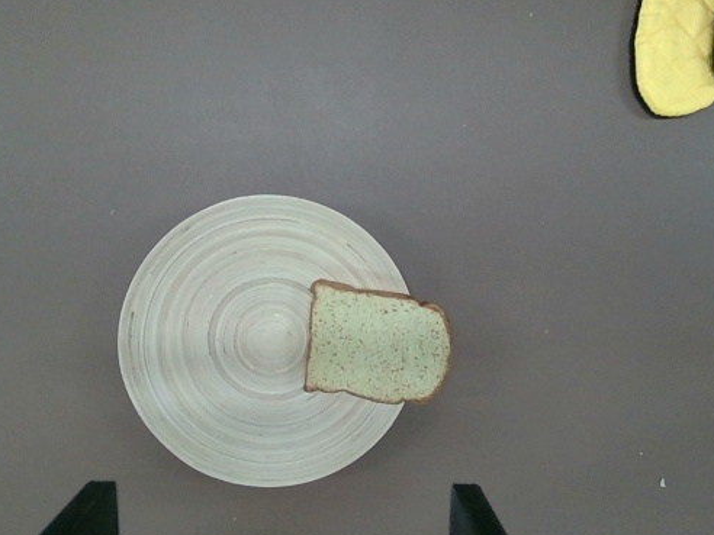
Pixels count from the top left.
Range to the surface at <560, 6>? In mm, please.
581
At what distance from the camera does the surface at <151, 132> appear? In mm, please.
559
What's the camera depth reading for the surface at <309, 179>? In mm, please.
580
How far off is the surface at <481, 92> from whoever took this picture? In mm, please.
583
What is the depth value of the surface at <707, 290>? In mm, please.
625
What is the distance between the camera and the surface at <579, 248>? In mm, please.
610
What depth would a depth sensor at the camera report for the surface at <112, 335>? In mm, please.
579
